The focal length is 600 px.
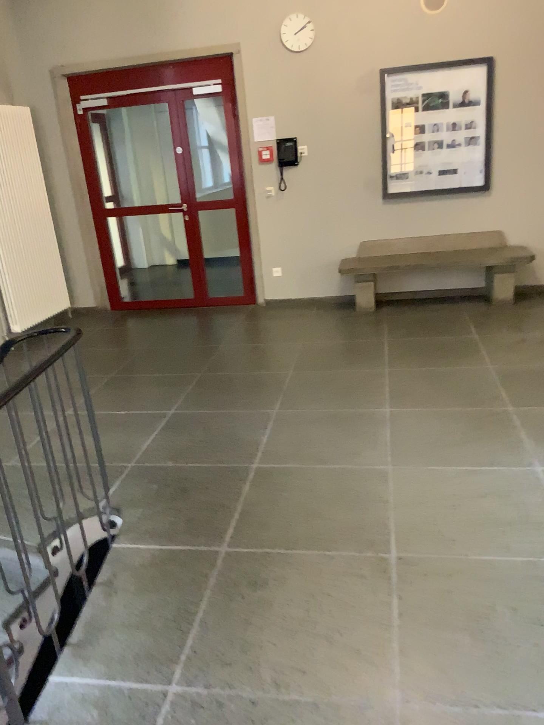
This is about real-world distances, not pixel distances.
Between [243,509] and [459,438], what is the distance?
1222 millimetres

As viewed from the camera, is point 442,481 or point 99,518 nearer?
point 99,518

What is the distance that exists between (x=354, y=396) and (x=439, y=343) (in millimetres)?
1104

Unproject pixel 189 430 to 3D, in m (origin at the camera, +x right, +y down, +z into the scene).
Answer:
(-0.48, 0.45, 3.56)

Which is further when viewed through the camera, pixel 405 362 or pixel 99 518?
pixel 405 362

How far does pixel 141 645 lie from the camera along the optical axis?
2.03 m

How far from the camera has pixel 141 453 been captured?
334 centimetres

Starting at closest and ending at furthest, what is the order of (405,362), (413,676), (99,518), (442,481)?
(413,676) < (99,518) < (442,481) < (405,362)

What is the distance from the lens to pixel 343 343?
4770 millimetres

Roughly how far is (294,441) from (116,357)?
222 centimetres

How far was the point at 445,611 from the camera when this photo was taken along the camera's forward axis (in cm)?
204

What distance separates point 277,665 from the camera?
1907 mm

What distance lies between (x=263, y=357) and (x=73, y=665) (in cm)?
293

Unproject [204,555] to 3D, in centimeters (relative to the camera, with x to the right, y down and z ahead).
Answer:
(-27, 82, 246)

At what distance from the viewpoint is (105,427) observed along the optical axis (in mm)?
3691

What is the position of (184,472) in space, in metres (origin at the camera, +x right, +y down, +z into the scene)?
(-0.45, 0.61, 3.11)

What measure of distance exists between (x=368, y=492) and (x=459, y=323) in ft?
8.33

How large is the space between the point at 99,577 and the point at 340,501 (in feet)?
3.54

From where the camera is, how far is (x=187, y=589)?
7.49 feet

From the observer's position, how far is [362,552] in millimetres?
2377

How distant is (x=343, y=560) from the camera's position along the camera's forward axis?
2.34m

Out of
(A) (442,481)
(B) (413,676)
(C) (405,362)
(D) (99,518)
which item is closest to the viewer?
(B) (413,676)
